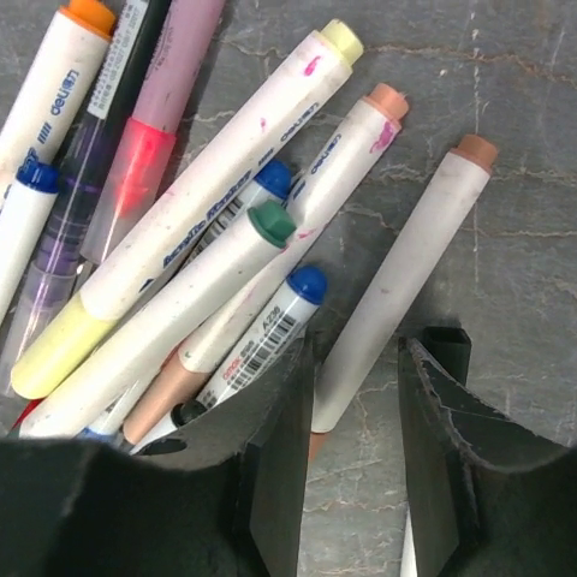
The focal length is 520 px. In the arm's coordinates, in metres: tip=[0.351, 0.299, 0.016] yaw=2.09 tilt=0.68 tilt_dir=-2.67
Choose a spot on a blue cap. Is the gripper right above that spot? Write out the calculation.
Blue cap: pixel (308, 281)
Spot straight below the gripper: (354, 348)
Gap right in the picture: about -0.013 m
Gap up in the picture: about 0.020 m
Picture right, in the arm's axes = (cos(yaw), sin(yaw)) = (cos(2.09), sin(2.09)) = (-0.496, 0.868)
Picture up, in the arm's axes = (-sin(yaw), cos(yaw)) = (-0.868, -0.496)
Move = gap right * picture right + gap up * picture up = -0.013 * (-0.496, 0.868) + 0.020 * (-0.868, -0.496) = (-0.011, -0.021) m
Target = tip + move = (0.351, 0.299) + (-0.011, -0.021) = (0.340, 0.278) m
Length of the move = sqrt((-0.011)^2 + (-0.021)^2) = 0.024 m
Lined up (within 0.02 m)? 0.024 >= 0.02, so no
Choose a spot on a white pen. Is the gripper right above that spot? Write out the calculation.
White pen: pixel (311, 75)
Spot straight below the gripper: (354, 348)
Gap right in the picture: about -0.010 m
Gap up in the picture: about 0.070 m
Picture right, in the arm's axes = (cos(yaw), sin(yaw)) = (cos(2.09), sin(2.09)) = (-0.496, 0.868)
Picture up, in the arm's axes = (-sin(yaw), cos(yaw)) = (-0.868, -0.496)
Move = gap right * picture right + gap up * picture up = -0.010 * (-0.496, 0.868) + 0.070 * (-0.868, -0.496) = (-0.056, -0.043) m
Target = tip + move = (0.351, 0.299) + (-0.056, -0.043) = (0.295, 0.256) m
Length of the move = sqrt((-0.056)^2 + (-0.043)^2) = 0.071 m
Lined up (within 0.02 m)? 0.071 >= 0.02, so no
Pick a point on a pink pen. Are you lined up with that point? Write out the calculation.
Pink pen: pixel (173, 65)
Spot straight below the gripper: (354, 348)
Gap right in the picture: about -0.045 m
Gap up in the picture: about 0.075 m
Picture right, in the arm's axes = (cos(yaw), sin(yaw)) = (cos(2.09), sin(2.09)) = (-0.496, 0.868)
Picture up, in the arm's axes = (-sin(yaw), cos(yaw)) = (-0.868, -0.496)
Move = gap right * picture right + gap up * picture up = -0.045 * (-0.496, 0.868) + 0.075 * (-0.868, -0.496) = (-0.043, -0.076) m
Target = tip + move = (0.351, 0.299) + (-0.043, -0.076) = (0.308, 0.223) m
Length of the move = sqrt((-0.043)^2 + (-0.076)^2) = 0.087 m
Lined up (within 0.02 m)? 0.087 >= 0.02, so no
